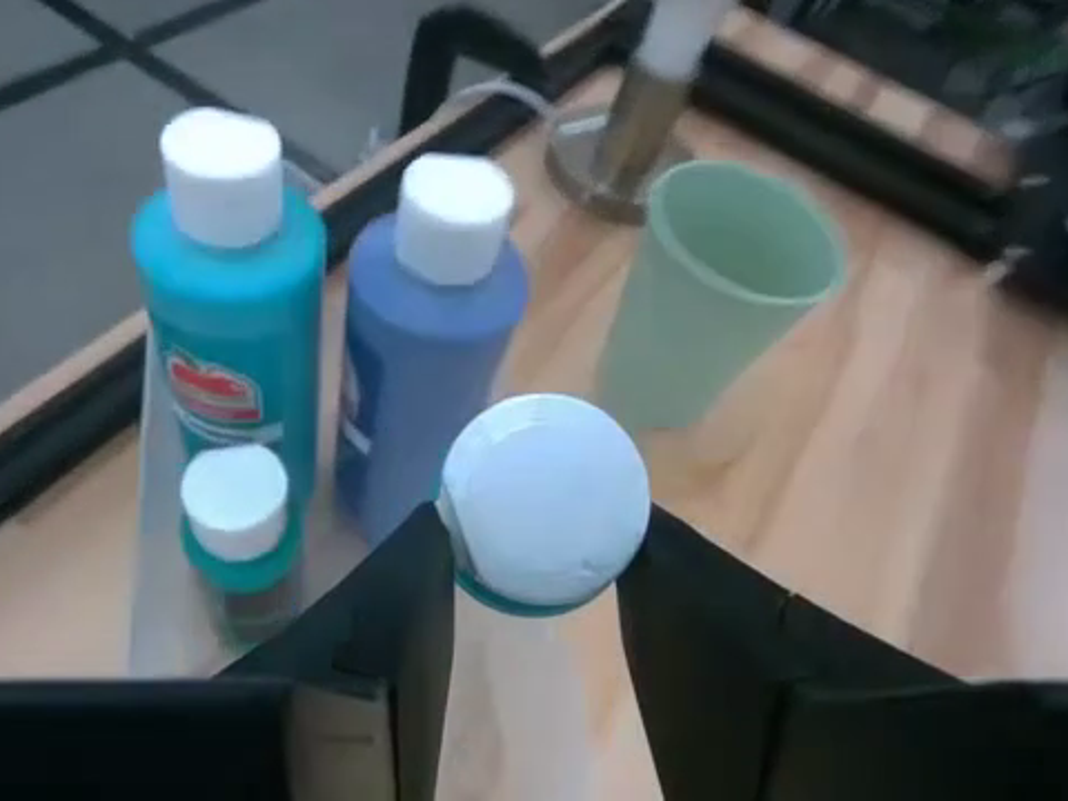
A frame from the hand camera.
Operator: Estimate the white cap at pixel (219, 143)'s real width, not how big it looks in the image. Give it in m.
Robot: Close to 0.026 m.
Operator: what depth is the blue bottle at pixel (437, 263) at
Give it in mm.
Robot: Maybe 187 mm.
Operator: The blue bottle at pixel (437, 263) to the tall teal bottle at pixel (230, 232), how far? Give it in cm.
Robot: Roughly 5.2 cm.
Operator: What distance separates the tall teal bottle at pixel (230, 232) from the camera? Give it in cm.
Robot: Its depth is about 17.6 cm.
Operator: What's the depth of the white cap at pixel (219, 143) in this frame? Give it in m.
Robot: Somewhere near 0.168 m.
